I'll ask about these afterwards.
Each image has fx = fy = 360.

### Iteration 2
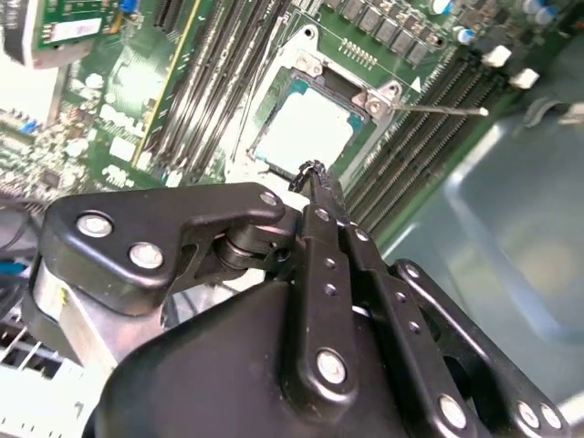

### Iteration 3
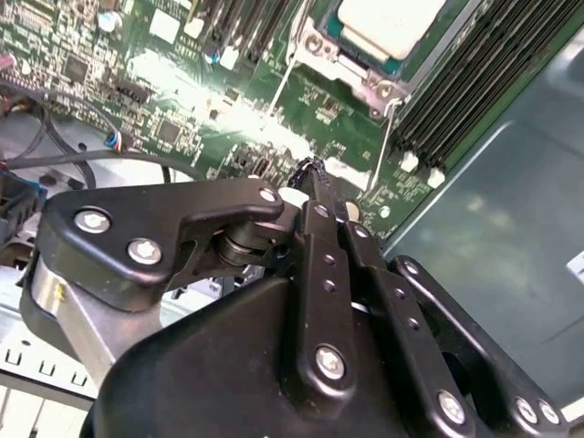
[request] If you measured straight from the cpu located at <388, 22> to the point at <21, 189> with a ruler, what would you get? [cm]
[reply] 20.4 cm
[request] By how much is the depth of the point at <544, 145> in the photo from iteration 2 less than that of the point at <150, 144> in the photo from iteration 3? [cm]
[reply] 4.6 cm
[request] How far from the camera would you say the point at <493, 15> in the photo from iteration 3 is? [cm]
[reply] 18.2 cm
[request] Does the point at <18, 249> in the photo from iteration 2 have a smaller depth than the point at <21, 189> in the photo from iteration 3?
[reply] no
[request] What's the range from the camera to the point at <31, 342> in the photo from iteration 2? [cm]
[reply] 24.5 cm
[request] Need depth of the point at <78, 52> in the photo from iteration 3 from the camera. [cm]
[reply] 19.6 cm
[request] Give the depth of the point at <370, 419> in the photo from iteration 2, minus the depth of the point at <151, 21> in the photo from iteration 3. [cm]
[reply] -12.1 cm
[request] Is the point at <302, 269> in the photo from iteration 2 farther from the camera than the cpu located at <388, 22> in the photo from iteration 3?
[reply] no
